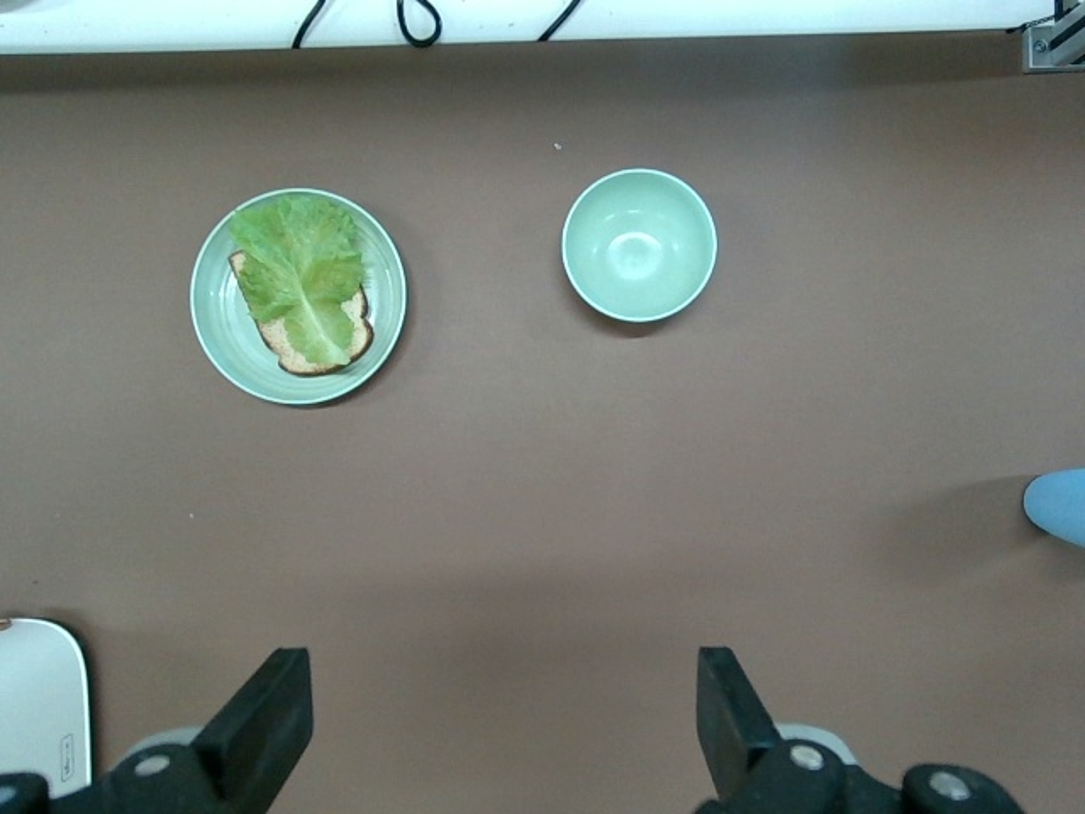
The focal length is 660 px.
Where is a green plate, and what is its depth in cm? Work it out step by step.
Pixel: (234, 348)
Edge pixels: (190, 296), (406, 296)
Apparent span = 406 - 190 = 216 px
Physical span: about 19.7 cm
Depth = focal length * physical span / apparent span = 660 * 19.7 / 216 = 60.2 cm
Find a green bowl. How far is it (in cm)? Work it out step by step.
Pixel: (638, 236)
Edge pixels: (561, 245), (716, 245)
Apparent span = 716 - 561 = 155 px
Physical span: about 13.5 cm
Depth = focal length * physical span / apparent span = 660 * 13.5 / 155 = 57.5 cm
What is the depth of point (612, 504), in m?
0.621
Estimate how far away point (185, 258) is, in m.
0.627
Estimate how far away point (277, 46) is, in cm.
63.0
